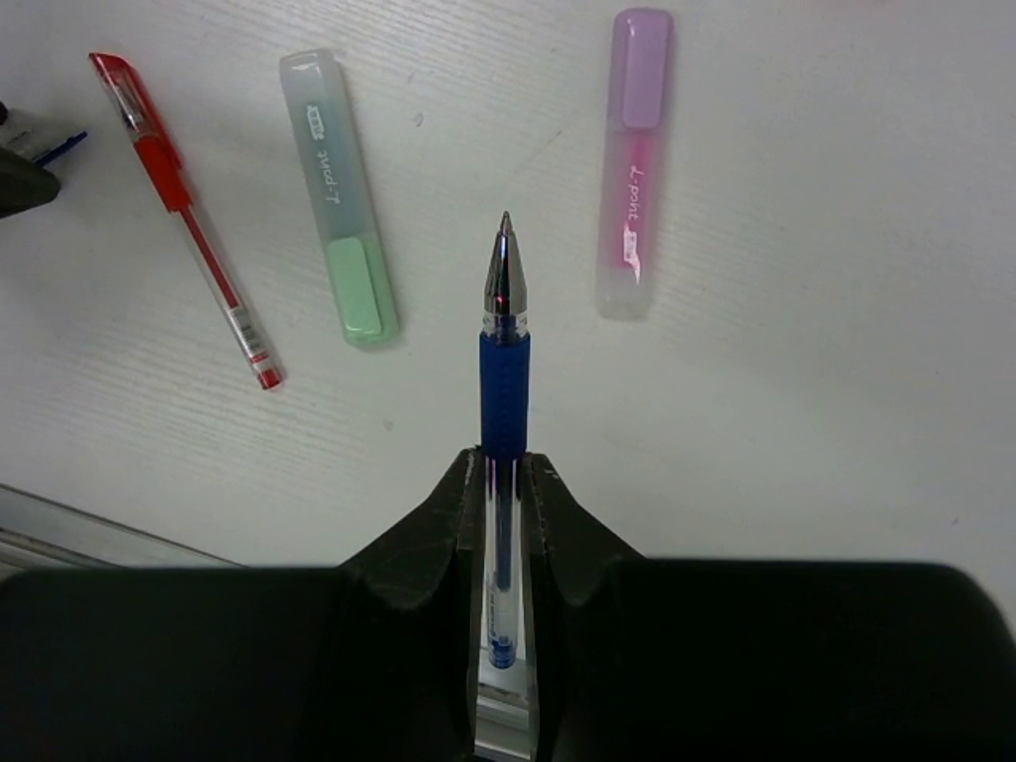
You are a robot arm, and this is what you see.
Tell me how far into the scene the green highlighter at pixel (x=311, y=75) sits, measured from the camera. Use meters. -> 0.247 meters
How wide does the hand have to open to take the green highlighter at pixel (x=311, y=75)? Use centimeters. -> 2.3 centimeters
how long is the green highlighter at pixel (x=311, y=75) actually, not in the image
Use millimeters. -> 119 millimeters
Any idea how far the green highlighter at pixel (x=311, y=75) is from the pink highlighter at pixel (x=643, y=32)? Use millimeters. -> 130 millimeters
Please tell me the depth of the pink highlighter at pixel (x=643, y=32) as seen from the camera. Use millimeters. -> 236 millimeters
